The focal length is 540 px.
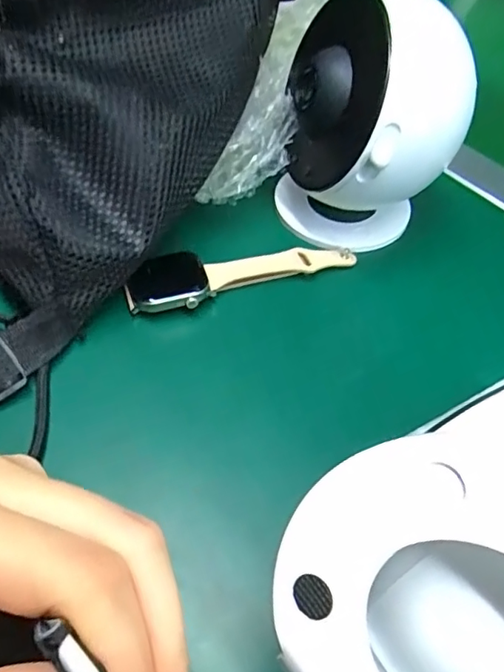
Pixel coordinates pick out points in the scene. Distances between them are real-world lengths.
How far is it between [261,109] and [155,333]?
14.9 centimetres

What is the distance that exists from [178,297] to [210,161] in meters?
0.074

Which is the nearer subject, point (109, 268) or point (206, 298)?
point (109, 268)

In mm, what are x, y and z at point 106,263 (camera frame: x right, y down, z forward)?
(-68, -33, 254)

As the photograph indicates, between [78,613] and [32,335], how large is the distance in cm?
18.3

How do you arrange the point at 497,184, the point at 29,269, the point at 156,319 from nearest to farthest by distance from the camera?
the point at 29,269 → the point at 156,319 → the point at 497,184

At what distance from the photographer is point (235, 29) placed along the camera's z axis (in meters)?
0.309

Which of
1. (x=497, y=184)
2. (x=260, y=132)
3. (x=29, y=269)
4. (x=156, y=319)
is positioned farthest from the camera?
(x=497, y=184)

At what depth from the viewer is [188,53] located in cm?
29.7

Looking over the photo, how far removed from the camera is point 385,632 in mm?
129

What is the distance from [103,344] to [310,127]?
0.543 feet

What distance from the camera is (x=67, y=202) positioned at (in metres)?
0.249

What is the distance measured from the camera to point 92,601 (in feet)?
0.305

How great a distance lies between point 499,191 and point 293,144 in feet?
0.554

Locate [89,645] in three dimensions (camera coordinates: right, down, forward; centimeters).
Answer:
(-2.8, 5.4, 9.2)

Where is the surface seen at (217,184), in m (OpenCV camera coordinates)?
(-0.019, -0.085, 0.309)

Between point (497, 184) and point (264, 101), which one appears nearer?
point (264, 101)

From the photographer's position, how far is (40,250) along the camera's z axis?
23.9cm

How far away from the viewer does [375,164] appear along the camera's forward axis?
0.261 m

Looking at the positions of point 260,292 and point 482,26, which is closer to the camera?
point 260,292

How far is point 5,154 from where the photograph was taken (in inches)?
9.23

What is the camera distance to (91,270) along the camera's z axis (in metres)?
0.251

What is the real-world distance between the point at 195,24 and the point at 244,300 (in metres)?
0.148
